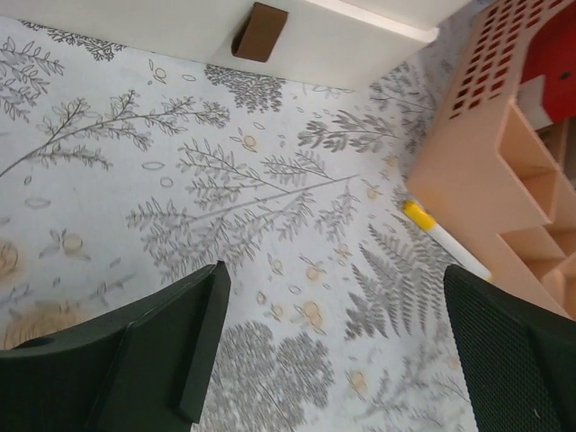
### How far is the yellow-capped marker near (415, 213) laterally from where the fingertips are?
right: 6.6 cm

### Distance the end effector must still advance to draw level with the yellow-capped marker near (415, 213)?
13.4 cm

